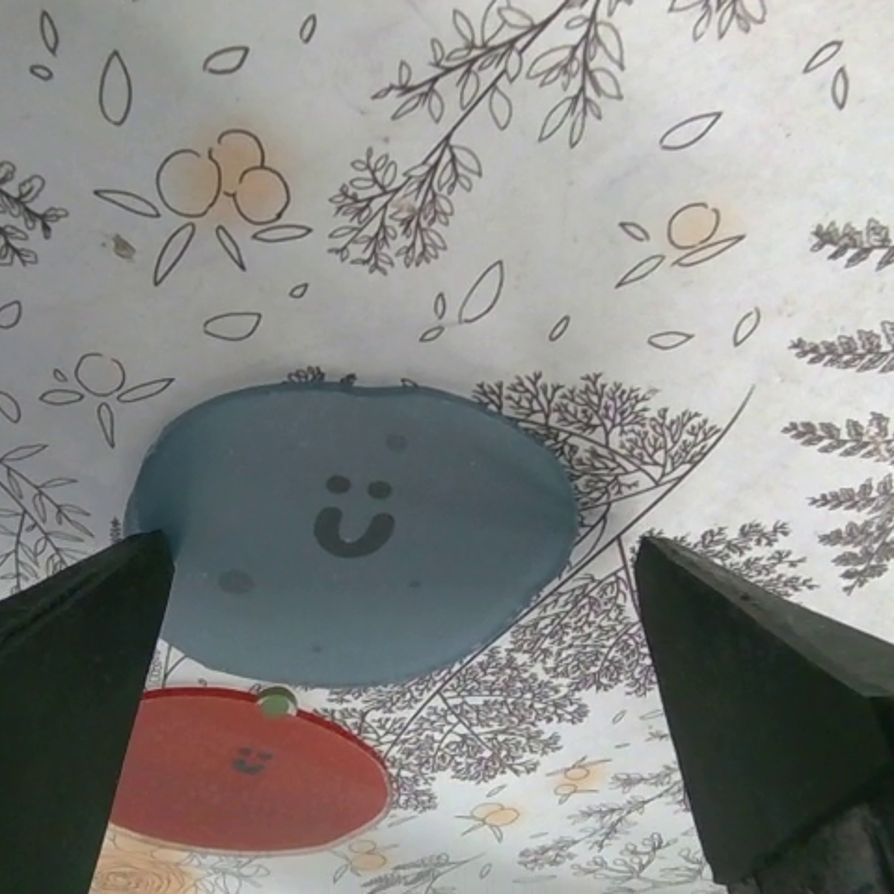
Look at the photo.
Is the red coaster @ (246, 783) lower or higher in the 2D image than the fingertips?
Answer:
lower
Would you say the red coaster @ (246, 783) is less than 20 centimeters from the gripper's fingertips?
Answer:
yes
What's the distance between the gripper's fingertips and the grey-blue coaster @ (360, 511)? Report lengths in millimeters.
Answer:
12
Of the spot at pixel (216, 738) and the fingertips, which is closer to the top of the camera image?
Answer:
the fingertips
